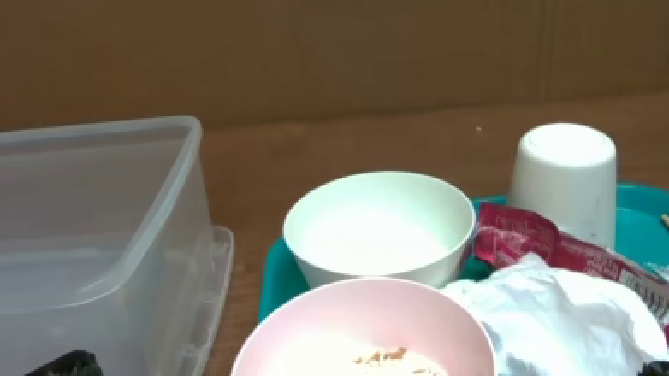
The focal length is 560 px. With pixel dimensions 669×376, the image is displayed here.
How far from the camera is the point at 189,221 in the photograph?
0.336 meters

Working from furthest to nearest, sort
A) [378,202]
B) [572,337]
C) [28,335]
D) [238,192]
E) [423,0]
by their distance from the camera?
1. [423,0]
2. [238,192]
3. [378,202]
4. [572,337]
5. [28,335]

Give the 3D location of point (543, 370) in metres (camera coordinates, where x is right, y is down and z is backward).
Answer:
(0.103, 0.089, -0.265)

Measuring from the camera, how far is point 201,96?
614mm

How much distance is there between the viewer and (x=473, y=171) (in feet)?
1.591

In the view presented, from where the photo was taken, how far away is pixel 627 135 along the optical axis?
1.670ft

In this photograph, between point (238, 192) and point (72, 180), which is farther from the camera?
point (238, 192)

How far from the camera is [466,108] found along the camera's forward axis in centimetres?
60.4

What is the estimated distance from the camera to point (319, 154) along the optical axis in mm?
545

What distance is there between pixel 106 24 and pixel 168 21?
6.3 cm

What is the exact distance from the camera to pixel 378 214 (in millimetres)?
397

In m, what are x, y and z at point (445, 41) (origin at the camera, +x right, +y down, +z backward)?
(0.117, -0.153, -0.573)

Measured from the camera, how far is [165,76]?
604 mm

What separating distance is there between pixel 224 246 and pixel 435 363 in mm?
193

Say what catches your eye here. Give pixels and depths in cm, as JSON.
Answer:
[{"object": "rice bowl", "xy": [361, 373], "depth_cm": 28.6}]

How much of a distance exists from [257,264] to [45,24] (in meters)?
0.368

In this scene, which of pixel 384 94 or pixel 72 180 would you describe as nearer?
pixel 72 180

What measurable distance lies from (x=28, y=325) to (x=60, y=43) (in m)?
0.433
